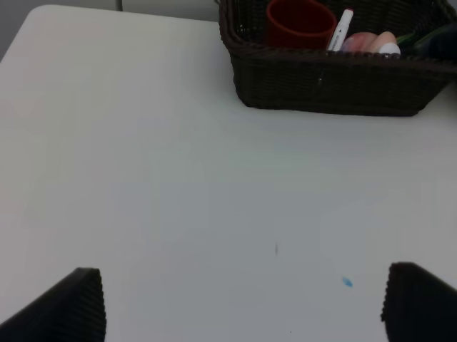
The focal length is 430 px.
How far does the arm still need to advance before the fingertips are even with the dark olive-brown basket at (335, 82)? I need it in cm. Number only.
40.2
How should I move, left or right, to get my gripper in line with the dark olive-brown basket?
right
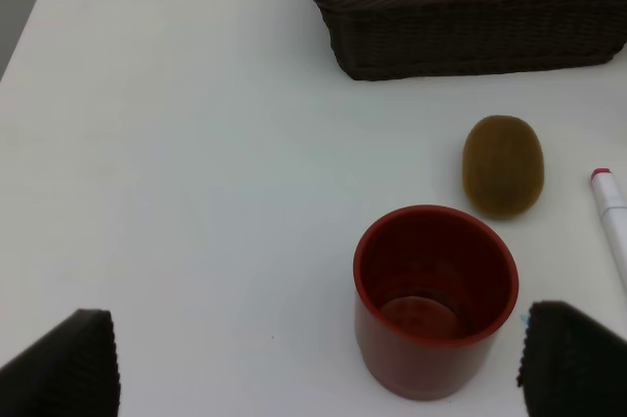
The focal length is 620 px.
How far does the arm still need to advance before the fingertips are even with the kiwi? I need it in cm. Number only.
30.4
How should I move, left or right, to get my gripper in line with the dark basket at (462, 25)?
right
